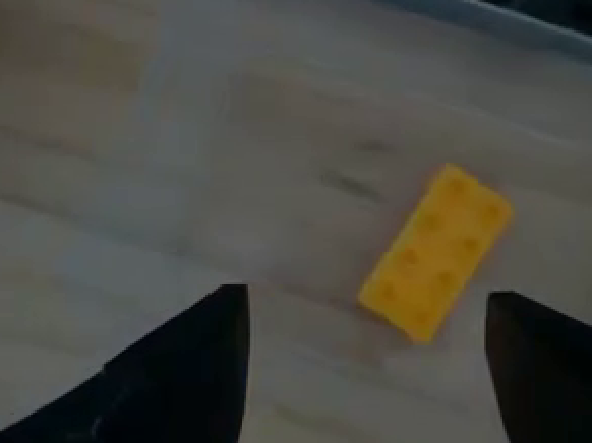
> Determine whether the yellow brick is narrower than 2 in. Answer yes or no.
yes
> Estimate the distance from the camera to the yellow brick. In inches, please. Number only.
10
